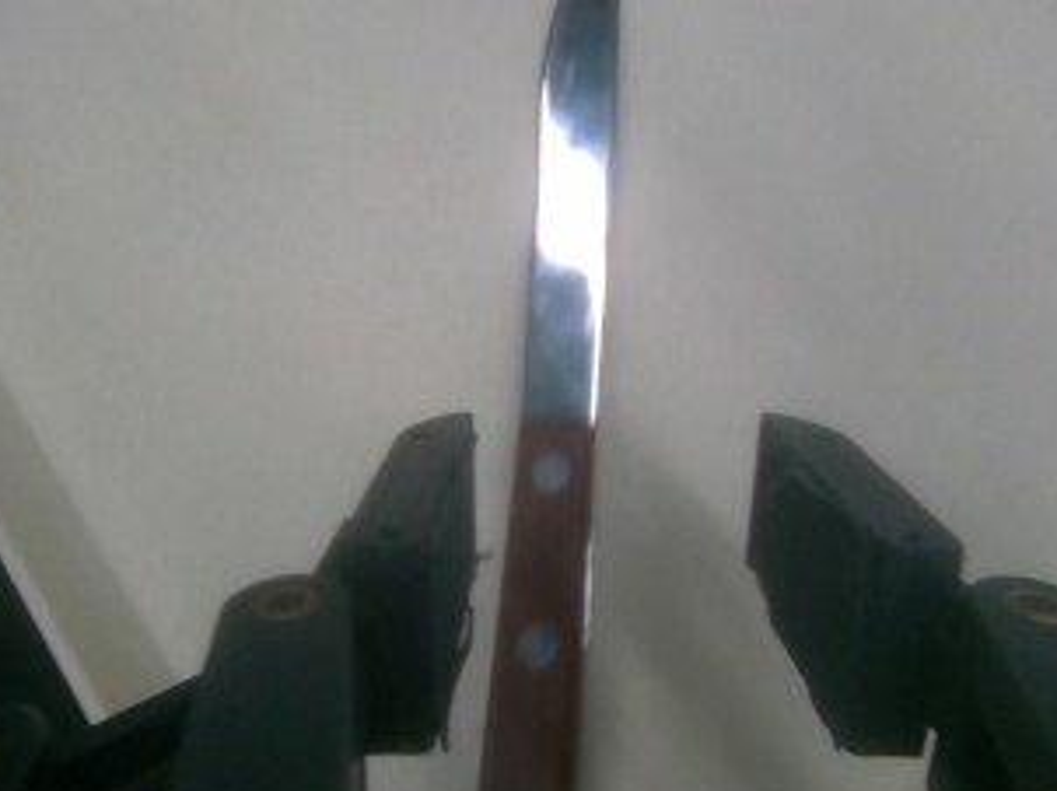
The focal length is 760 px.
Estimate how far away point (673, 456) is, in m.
0.136
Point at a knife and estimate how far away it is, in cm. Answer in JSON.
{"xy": [586, 78], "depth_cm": 14.9}
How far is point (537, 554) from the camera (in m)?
0.131
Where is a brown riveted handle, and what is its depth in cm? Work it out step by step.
Pixel: (533, 638)
Edges: (497, 628), (581, 634)
Apparent size = √((581 − 497)² + (634 − 628)²) = 84 px
Actual size ≈ 1.4 cm
Distance from the camera = focal length × actual size ÷ apparent size = 760 × 1.4 ÷ 84 = 12.7 cm
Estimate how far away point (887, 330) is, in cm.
13.7
